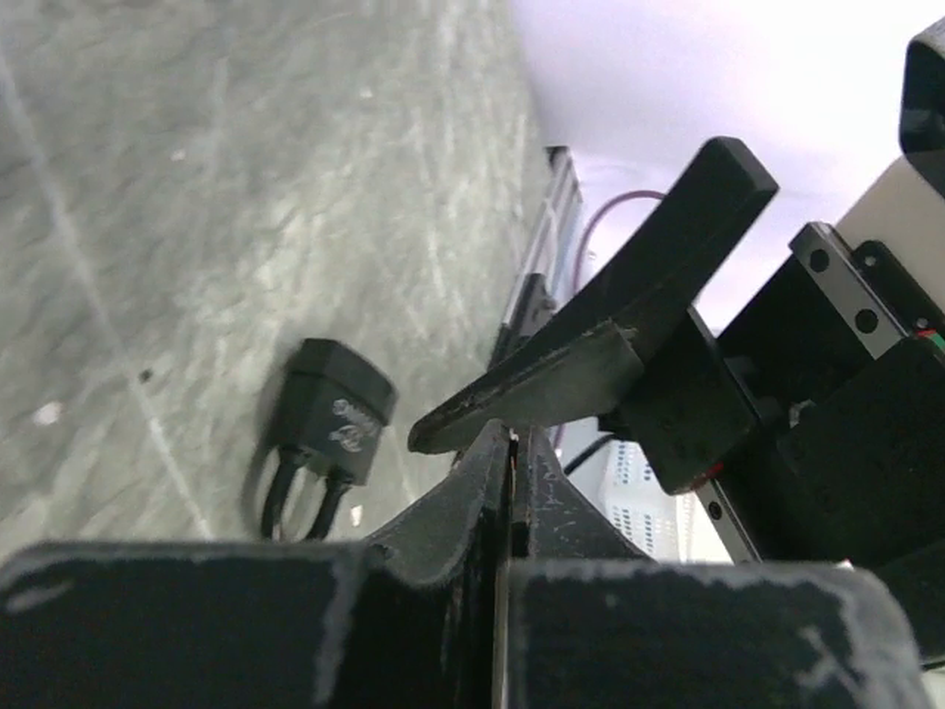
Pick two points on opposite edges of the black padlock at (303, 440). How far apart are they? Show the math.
Physical span ≈ 4.7 cm
Edge pixels: (267, 429), (371, 462)
Span in the image = √((371 − 267)² + (462 − 429)²) = 109 px
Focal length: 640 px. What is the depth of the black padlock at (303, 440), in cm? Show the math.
Distance from the camera = focal length × physical span / span in the image = 640 × 4.7 / 109 = 27.6 cm
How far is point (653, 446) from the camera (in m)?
0.21
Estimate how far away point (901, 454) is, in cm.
14.4
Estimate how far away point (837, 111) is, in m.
0.60
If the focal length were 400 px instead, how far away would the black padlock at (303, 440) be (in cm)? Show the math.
Distance from the camera = focal length × physical span / span in the image = 400 × 4.7 / 109 = 17.2 cm
